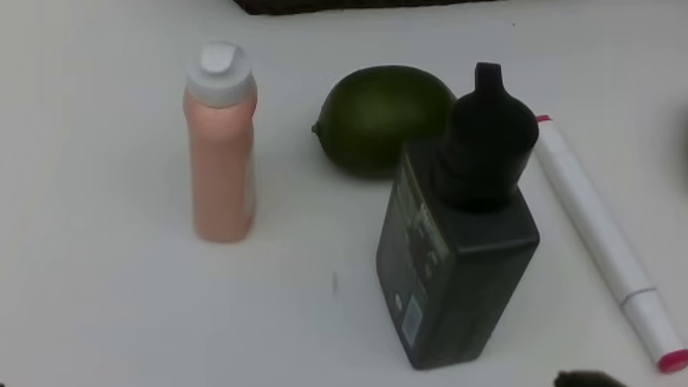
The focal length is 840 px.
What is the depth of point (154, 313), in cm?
41.2
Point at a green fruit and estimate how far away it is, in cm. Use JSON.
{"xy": [382, 105], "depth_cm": 43.1}
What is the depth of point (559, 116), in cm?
49.5
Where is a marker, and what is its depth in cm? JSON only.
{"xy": [634, 292], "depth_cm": 40.8}
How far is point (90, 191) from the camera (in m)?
0.457
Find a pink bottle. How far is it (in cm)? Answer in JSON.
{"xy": [219, 91], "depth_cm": 35.1}
